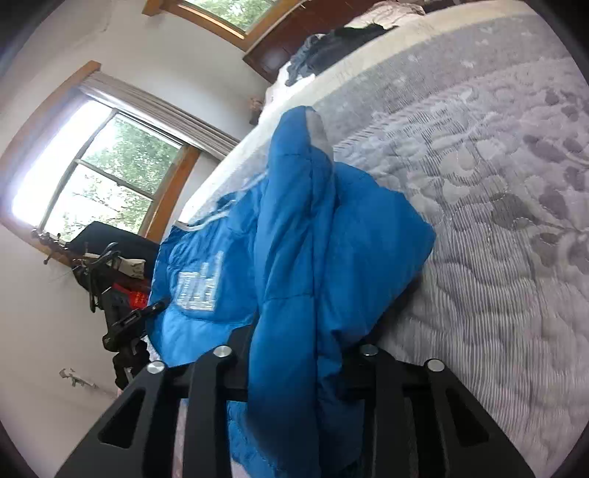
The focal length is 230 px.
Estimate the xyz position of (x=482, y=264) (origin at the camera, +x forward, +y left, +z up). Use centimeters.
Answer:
(9.0, -10.0, -0.7)

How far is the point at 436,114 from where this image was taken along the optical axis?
0.136 m

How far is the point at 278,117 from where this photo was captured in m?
0.441

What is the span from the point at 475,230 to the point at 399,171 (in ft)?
0.256

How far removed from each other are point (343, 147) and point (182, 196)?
193.9 cm

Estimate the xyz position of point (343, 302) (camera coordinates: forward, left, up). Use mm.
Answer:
(85, -19, -20)

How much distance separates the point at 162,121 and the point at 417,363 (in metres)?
2.346

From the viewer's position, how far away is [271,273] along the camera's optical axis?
0.089m

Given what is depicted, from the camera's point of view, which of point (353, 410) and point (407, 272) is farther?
point (407, 272)

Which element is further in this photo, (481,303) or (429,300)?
(429,300)

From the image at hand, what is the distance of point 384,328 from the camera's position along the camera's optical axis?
0.125 metres

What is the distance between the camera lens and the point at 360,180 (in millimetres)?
116

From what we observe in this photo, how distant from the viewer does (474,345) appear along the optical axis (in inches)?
3.12

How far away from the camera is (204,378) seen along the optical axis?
0.206 feet

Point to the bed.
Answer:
(496, 220)

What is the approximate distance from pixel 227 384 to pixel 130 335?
0.396 m

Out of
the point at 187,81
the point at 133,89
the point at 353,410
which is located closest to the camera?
the point at 353,410

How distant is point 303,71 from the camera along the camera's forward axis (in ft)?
4.963
